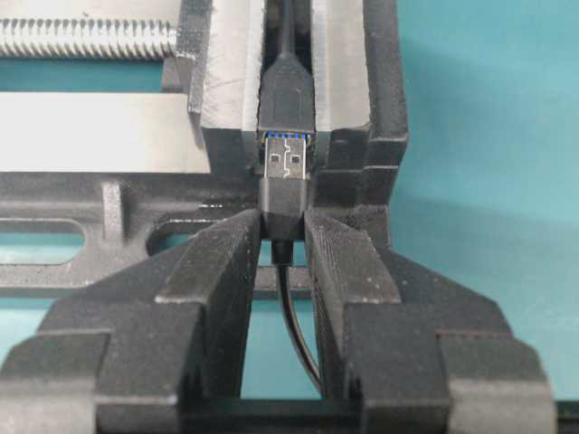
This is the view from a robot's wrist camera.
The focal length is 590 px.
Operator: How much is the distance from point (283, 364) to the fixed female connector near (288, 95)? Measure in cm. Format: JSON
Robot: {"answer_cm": 8.9}
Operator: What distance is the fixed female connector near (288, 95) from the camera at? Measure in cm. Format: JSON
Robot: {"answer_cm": 18.5}
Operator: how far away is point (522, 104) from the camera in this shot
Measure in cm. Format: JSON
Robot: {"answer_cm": 25.9}
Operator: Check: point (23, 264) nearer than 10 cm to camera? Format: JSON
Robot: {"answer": false}
